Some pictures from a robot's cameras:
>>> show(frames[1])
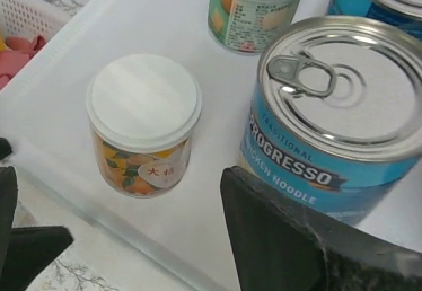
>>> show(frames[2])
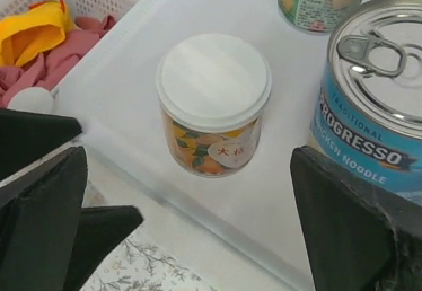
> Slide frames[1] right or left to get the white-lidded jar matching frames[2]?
right
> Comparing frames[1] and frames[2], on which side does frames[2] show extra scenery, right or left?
left
